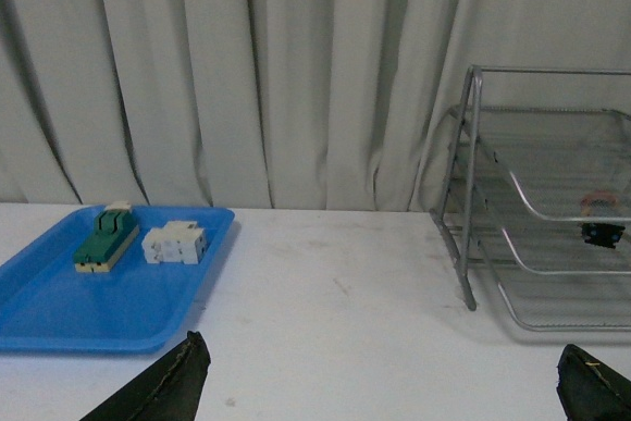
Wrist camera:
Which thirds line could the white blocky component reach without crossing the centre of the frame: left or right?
Left
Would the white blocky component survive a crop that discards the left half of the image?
No
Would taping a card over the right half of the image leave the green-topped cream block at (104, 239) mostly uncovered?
Yes
